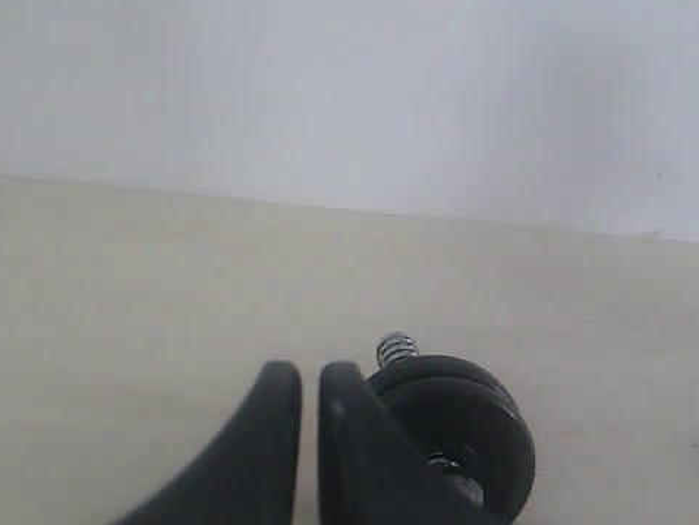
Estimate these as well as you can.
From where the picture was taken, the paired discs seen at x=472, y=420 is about 28.5 centimetres away.
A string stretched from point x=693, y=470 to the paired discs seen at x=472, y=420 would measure 17.5 centimetres.
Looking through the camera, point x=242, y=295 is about 50.9 centimetres away.
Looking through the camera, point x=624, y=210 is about 66.2 centimetres away.
